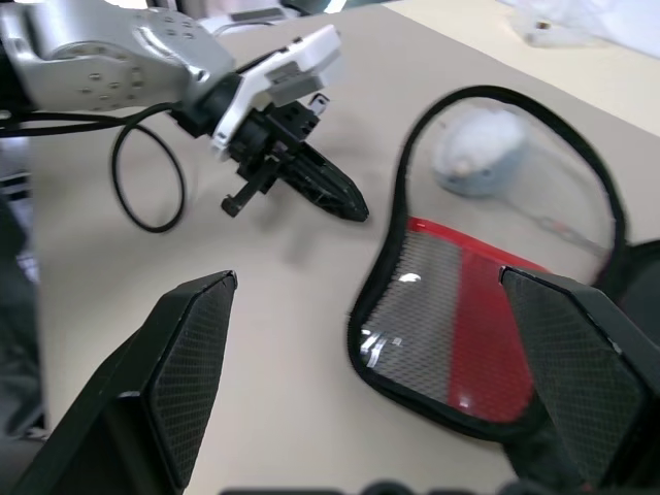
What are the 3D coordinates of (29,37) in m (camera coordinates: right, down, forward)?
(-0.159, -0.114, 0.217)

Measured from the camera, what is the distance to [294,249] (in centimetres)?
30.5

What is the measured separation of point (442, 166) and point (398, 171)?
0.07 meters

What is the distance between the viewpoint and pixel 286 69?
0.25 m

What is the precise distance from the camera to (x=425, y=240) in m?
0.27

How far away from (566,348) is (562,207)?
29.4 centimetres

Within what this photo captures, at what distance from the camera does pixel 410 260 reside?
26.7cm

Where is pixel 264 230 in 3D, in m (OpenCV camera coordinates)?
(-0.046, -0.014, 0.318)

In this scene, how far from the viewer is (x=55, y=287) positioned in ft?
0.94

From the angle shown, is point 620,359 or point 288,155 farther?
point 288,155

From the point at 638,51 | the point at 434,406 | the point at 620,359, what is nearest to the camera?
the point at 620,359

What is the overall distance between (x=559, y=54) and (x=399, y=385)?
546 millimetres

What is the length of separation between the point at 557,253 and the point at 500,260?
6.4cm

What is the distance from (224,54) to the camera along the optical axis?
28.2cm

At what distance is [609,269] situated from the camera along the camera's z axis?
10.87 inches

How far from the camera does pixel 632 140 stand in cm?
38.6

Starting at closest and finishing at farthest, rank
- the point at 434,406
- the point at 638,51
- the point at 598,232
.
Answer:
the point at 434,406
the point at 598,232
the point at 638,51

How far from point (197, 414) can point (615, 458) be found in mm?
71

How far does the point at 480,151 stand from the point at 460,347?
0.16m

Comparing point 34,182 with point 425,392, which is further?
point 34,182

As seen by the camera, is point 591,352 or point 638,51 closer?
point 591,352

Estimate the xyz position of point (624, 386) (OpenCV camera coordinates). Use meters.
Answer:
(0.047, 0.021, 0.062)

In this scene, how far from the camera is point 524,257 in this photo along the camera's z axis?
29.8 cm
